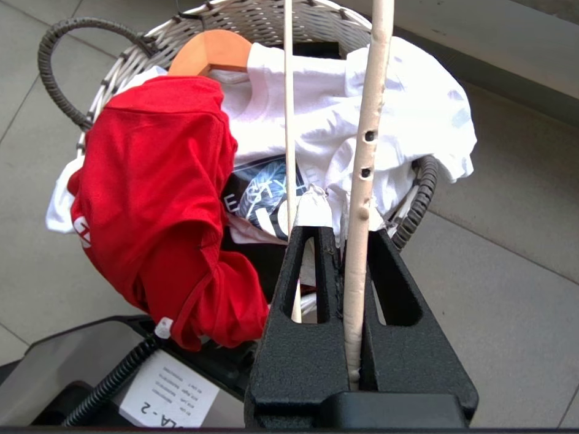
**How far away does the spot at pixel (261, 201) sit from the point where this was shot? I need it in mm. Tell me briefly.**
The distance from the camera to the spot at pixel (261, 201) is 386 mm.

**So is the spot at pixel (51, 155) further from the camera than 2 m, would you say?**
no

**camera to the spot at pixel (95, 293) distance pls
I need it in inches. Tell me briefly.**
The spot at pixel (95, 293) appears at a camera distance of 31.2 in.

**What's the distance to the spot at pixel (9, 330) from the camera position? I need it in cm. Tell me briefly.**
The z-distance from the camera to the spot at pixel (9, 330) is 82.9 cm.

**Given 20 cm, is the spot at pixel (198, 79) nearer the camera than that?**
no

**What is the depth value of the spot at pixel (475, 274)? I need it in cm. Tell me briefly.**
Measured from the camera, the spot at pixel (475, 274) is 64.8 cm away.

